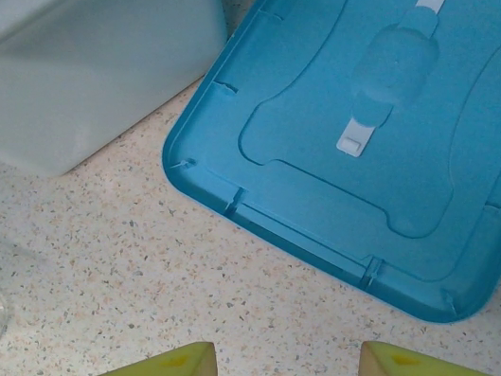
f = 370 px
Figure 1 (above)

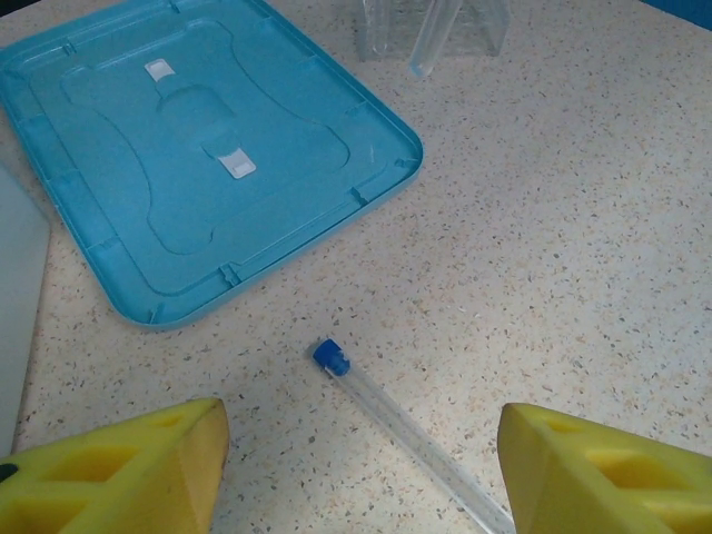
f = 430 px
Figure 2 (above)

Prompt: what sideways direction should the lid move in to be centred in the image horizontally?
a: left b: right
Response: b

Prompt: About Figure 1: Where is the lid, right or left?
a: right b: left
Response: a

